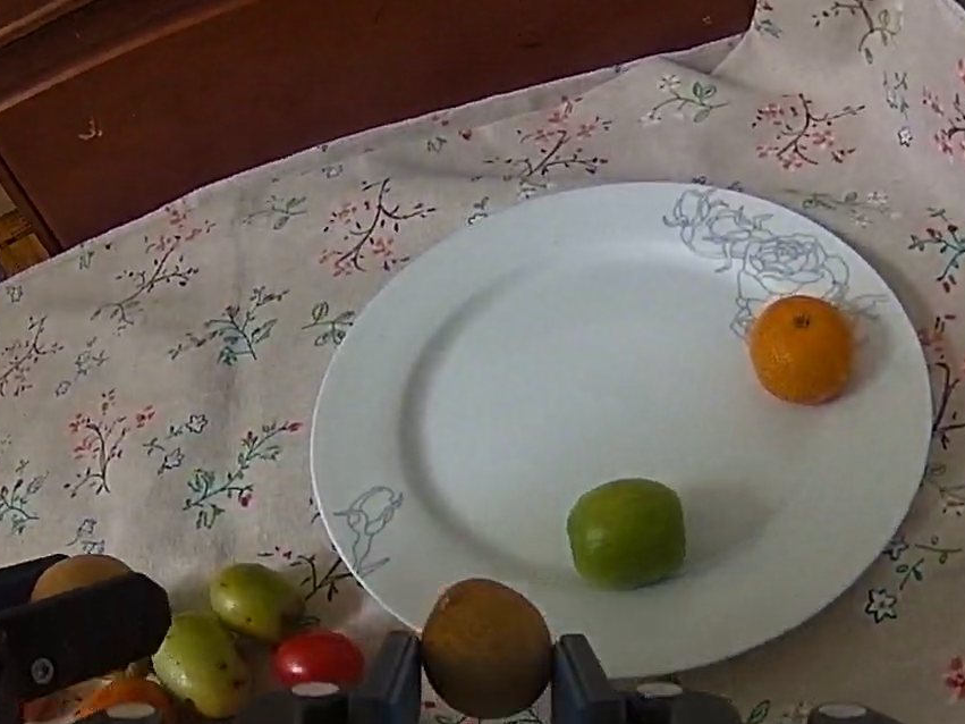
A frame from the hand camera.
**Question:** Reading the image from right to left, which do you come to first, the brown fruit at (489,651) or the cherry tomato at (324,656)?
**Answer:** the brown fruit

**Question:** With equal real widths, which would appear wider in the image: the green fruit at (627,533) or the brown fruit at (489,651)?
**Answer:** the brown fruit

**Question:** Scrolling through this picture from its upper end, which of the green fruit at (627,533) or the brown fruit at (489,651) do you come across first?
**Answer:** the green fruit

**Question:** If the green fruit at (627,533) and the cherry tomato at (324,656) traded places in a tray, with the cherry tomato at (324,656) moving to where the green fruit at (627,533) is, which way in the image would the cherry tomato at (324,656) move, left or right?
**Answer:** right

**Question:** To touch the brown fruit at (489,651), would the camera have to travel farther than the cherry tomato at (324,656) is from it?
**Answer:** no

